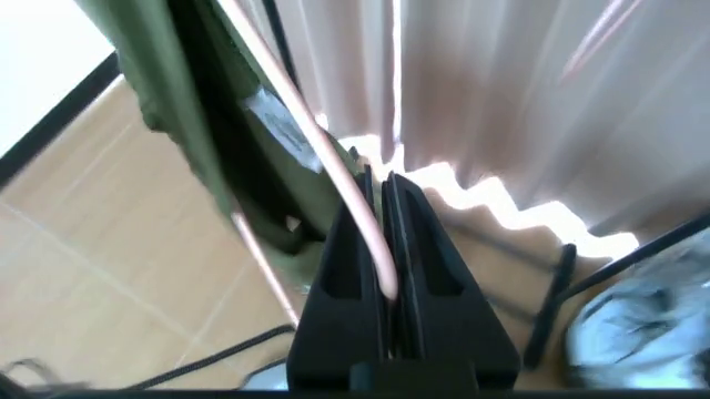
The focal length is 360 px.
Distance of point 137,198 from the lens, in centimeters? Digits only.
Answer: 122.0
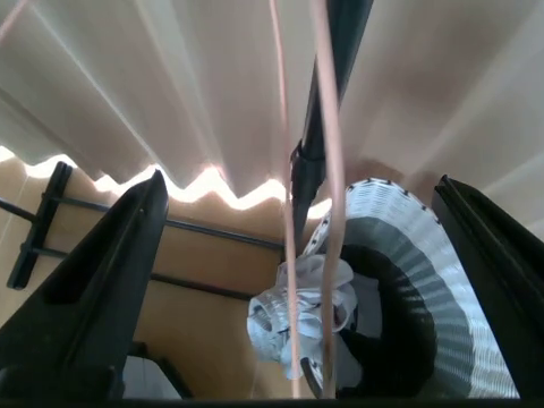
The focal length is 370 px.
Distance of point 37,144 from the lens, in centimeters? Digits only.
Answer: 83.1
